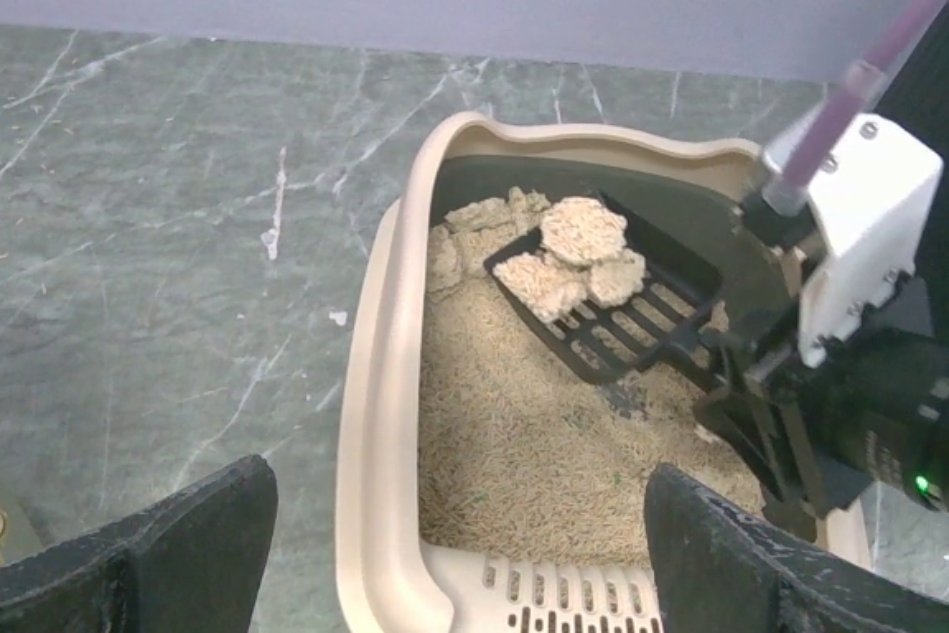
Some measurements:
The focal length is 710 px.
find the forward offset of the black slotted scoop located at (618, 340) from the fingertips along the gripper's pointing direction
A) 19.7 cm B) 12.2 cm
A
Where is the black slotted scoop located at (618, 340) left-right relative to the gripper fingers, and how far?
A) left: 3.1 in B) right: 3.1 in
B
